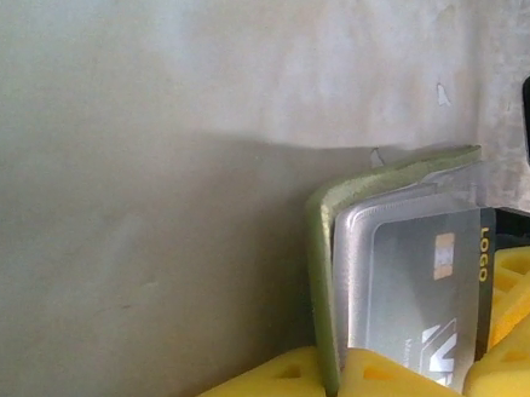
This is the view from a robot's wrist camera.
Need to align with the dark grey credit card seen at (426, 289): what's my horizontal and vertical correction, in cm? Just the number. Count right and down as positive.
2.1, -0.8
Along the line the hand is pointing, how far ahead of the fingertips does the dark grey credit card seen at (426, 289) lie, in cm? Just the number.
1.8
